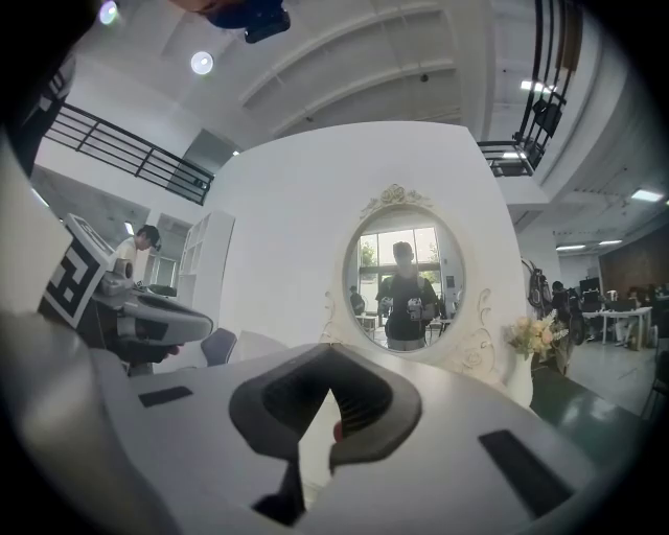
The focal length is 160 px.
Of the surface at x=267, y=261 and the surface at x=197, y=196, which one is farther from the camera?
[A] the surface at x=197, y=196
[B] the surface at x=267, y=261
[A]
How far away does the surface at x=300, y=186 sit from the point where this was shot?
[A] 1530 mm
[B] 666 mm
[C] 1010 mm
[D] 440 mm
[C]
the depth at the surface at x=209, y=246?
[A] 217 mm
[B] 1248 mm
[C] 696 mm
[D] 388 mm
[B]
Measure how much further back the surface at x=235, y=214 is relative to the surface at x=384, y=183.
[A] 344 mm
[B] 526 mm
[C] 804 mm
[C]
